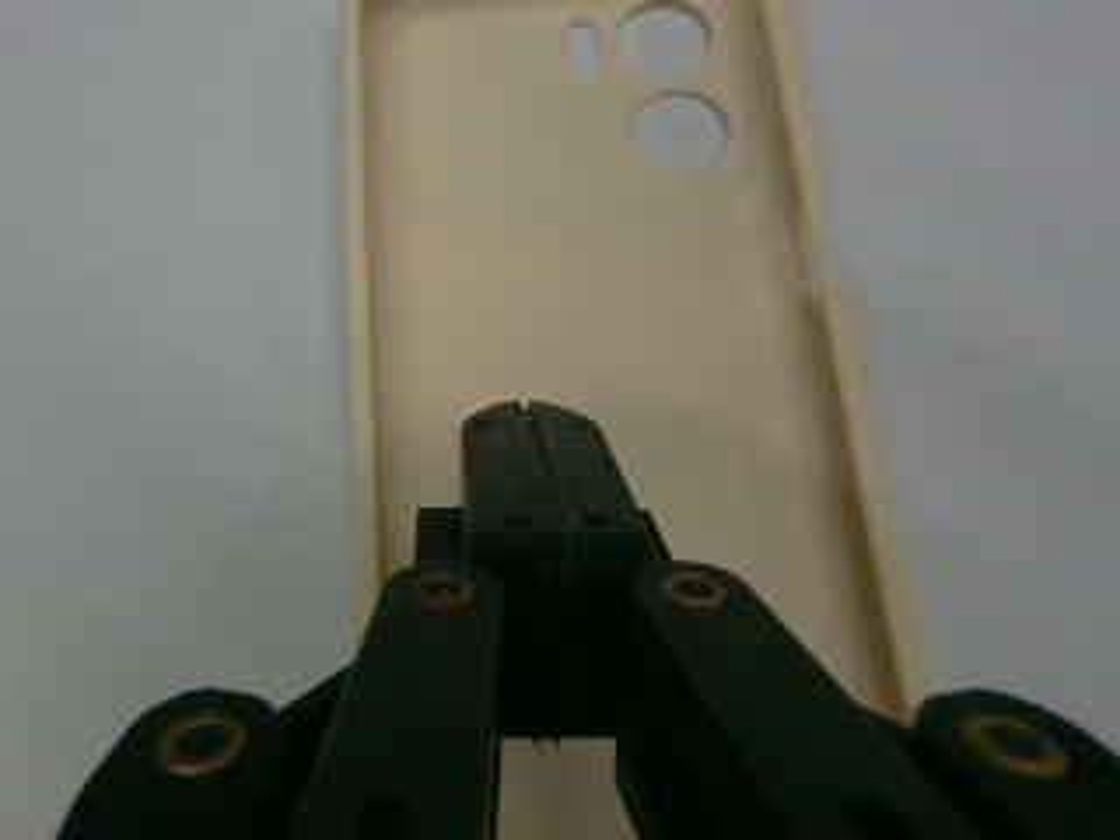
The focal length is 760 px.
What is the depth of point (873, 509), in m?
0.120
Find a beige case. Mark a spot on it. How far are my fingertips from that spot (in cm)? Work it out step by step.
Where the fingertips would meet: pixel (520, 463), depth: about 11.2 cm
Beige case: pixel (579, 278), depth: about 13.4 cm
Ahead = object depth - fingertip depth = 13.4 - 11.2 = 2.2 cm
Right of the fingertips: about 1.2 cm
Down from the fingertips: about -3.1 cm
Distance = sqrt(ahead^2 + right^2 + down^2) = sqrt(2.2^2 + 1.2^2 + (-3.1)^2) = 4.0 cm
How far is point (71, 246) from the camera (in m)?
0.144
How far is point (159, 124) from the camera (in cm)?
15.1
